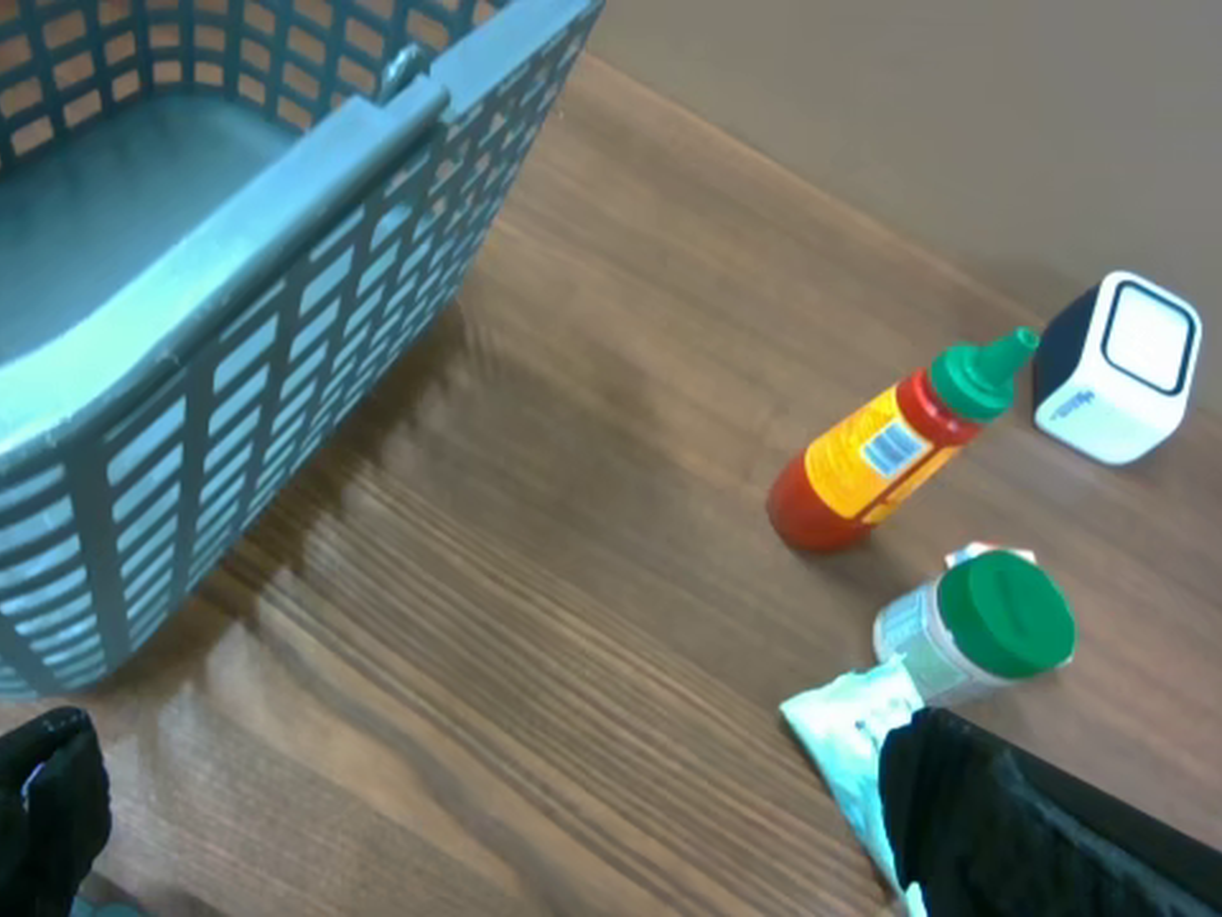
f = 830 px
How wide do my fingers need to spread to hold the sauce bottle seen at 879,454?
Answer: 5.0 centimeters
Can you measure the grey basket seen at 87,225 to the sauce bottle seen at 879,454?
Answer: 44.8 centimeters
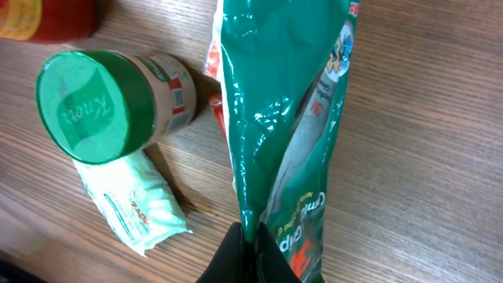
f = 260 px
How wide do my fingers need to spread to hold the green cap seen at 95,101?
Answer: 7.1 centimeters
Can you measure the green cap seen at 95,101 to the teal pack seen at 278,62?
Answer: 11.2 centimeters
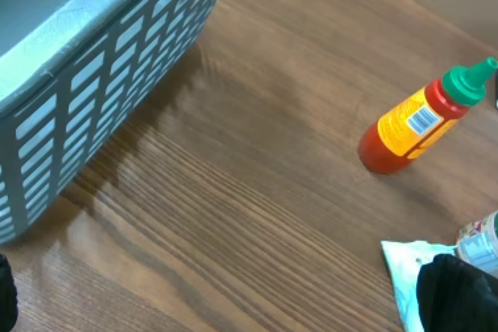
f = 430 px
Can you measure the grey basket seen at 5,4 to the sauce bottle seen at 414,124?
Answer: 45.3 centimeters
